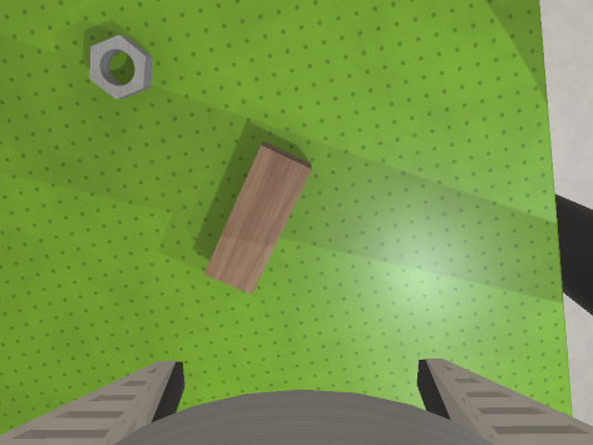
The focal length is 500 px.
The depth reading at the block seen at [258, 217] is 39 centimetres.
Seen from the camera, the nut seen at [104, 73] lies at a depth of 37 centimetres.
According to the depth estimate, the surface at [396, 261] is 43 centimetres from the camera.
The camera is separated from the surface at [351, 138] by 40 centimetres.
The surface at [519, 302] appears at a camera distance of 44 centimetres.
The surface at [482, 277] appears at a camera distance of 43 centimetres.
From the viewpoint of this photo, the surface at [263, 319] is 44 centimetres away.
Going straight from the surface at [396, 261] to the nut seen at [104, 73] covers 27 centimetres.
